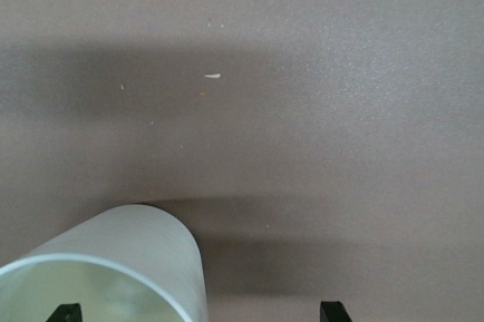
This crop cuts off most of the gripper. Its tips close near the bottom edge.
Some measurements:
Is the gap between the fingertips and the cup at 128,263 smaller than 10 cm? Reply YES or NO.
YES

